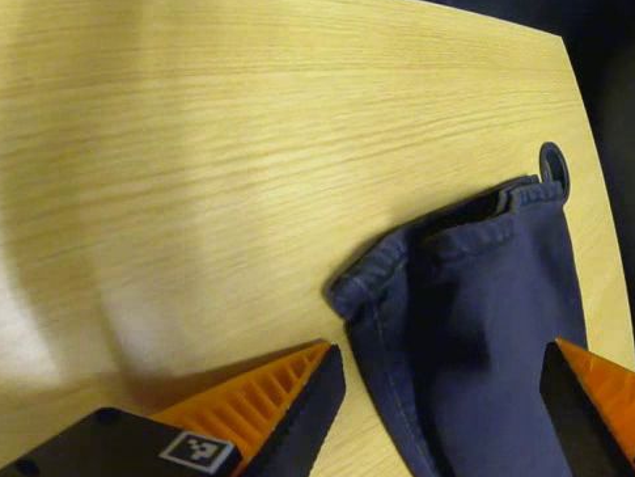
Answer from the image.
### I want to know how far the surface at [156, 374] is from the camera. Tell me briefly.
About 12.5 cm.

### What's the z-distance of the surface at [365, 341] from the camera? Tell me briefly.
I'd estimate 16.0 cm.

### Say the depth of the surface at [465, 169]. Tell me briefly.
Roughly 21.8 cm.

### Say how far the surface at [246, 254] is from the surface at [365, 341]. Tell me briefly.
It comes to 5.9 cm.

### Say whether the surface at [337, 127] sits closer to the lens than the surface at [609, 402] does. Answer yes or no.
no

